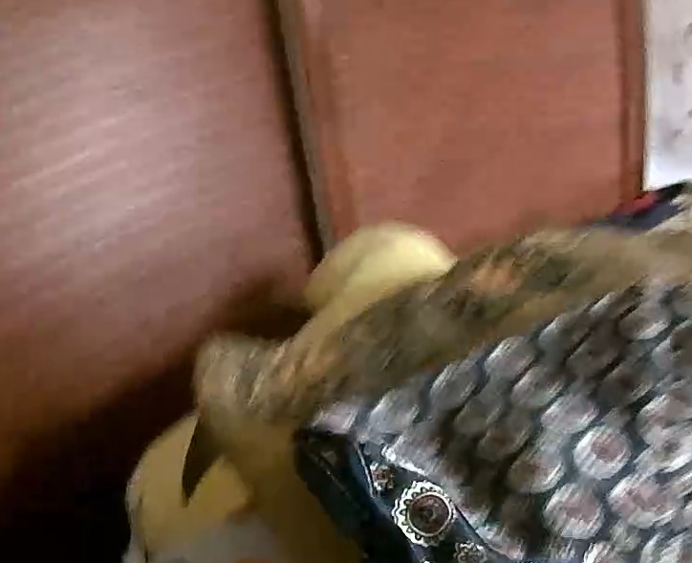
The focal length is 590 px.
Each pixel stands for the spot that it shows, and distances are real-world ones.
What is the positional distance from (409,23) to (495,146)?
245 millimetres

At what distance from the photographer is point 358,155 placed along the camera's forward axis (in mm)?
737

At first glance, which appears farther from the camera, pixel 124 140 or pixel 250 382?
pixel 124 140

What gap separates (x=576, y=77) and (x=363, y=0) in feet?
1.471

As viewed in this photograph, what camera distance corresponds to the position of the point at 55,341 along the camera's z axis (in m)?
0.632

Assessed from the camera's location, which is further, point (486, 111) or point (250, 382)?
point (486, 111)

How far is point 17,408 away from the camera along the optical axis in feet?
2.037

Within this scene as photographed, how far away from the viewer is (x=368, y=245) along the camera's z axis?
49.9cm

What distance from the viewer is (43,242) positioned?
59.6 cm

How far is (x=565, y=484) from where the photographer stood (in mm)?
174

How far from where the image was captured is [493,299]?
0.260 meters

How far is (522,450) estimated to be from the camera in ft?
0.590

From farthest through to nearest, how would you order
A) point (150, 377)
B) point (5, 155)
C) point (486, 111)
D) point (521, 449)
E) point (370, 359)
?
point (486, 111) > point (150, 377) > point (5, 155) > point (370, 359) > point (521, 449)

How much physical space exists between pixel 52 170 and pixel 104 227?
0.092m

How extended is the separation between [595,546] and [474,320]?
0.111 metres

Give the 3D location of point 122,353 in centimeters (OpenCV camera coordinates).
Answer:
(-26.8, 7.4, 68.7)

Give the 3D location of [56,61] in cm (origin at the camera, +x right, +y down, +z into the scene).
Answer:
(-29.5, -24.3, 54.2)

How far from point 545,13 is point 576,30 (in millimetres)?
86

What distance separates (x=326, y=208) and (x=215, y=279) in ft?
0.521

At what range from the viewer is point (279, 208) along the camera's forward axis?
75.2 cm

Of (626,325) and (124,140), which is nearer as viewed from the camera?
(626,325)

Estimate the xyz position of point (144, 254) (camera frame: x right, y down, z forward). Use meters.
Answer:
(-0.230, -0.039, 0.669)

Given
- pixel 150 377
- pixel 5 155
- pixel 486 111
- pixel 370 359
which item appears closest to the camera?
pixel 370 359
